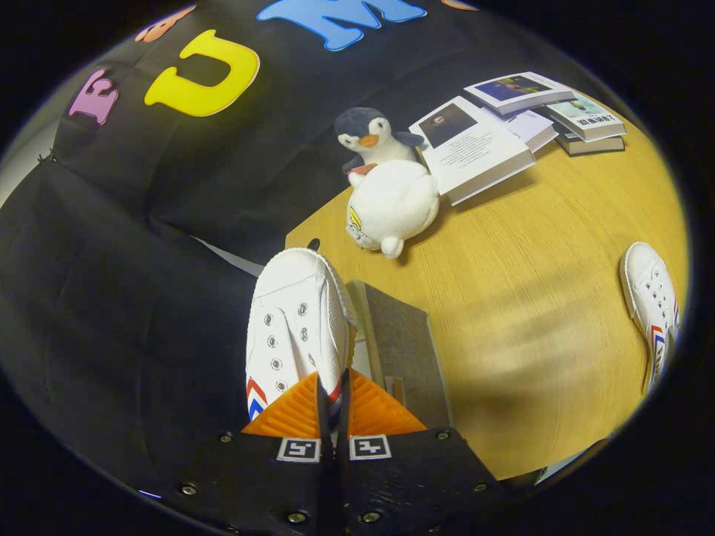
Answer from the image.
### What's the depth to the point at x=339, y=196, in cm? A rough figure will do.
68 cm

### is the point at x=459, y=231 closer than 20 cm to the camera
no

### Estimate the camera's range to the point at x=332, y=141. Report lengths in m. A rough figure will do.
0.59 m

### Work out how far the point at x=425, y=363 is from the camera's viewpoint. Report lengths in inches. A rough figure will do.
10 in

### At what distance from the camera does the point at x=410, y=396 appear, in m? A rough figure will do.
0.19 m

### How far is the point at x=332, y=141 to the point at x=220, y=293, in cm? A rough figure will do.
72 cm

